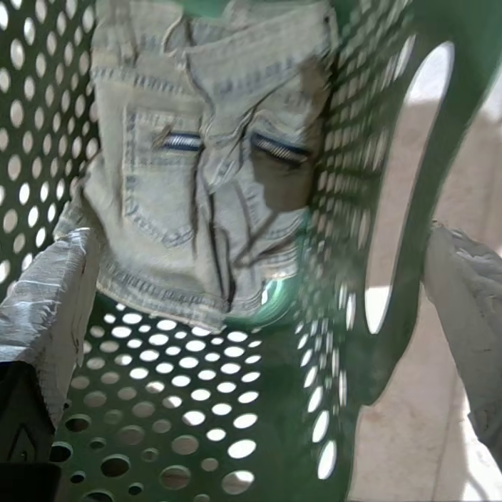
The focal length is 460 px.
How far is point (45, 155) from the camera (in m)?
0.374
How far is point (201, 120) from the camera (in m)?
0.416
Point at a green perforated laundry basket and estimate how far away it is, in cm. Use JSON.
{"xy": [209, 419], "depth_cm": 33.4}
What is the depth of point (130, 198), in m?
0.423
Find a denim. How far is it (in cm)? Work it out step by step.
Position in the image: (190, 197)
Endpoints: (100, 136), (311, 174)
Size in the image = √((311 − 100)² + (174 − 136)²) = 214 px
Real size ≈ 19.7 cm
Distance = focal length × real size ÷ size in the image = 460 × 19.7 ÷ 214 = 42.3 cm
